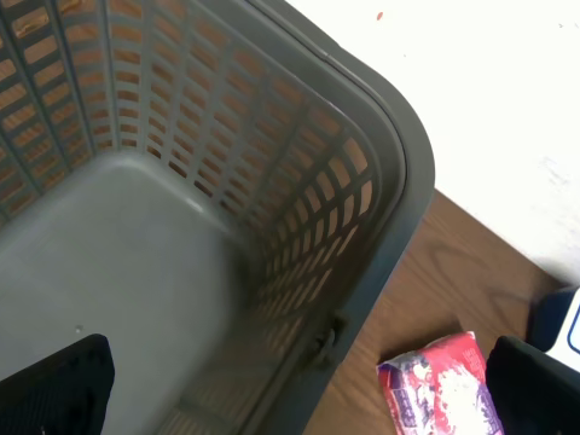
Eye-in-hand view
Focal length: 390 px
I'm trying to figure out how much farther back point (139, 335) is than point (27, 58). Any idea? Just about 10.9 cm.
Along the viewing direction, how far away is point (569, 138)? About 46.4 cm.
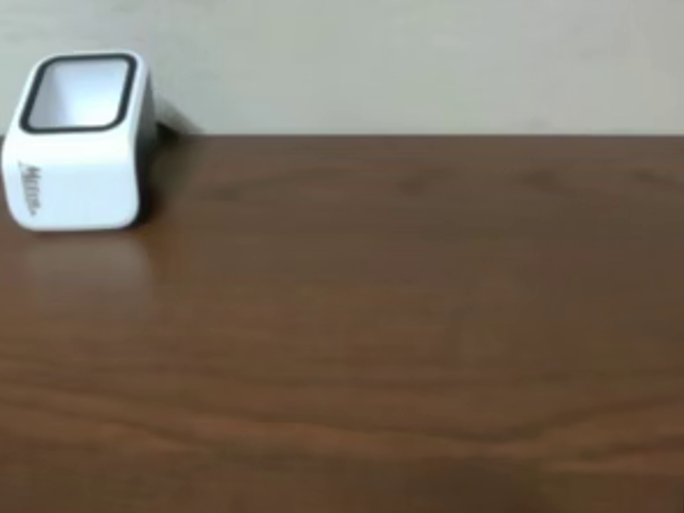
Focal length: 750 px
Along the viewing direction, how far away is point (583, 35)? About 56.9 cm.
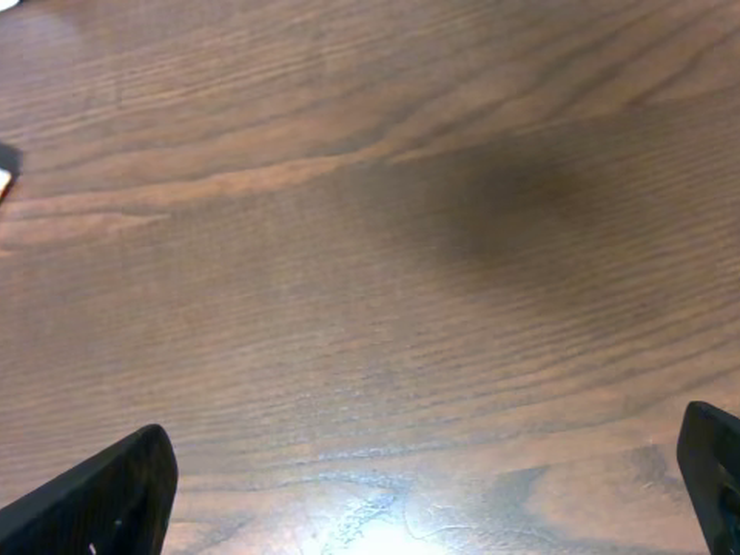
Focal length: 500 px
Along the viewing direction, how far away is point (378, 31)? About 31.8 cm.
